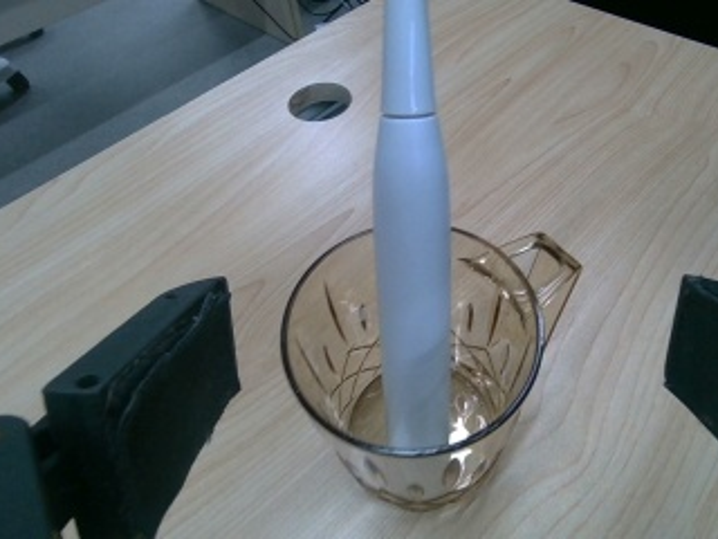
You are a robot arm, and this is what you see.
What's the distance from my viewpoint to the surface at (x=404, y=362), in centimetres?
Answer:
approx. 15.8 cm
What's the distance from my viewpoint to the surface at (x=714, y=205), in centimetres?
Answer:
approx. 27.5 cm
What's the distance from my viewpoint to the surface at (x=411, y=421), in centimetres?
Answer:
approx. 16.8 cm
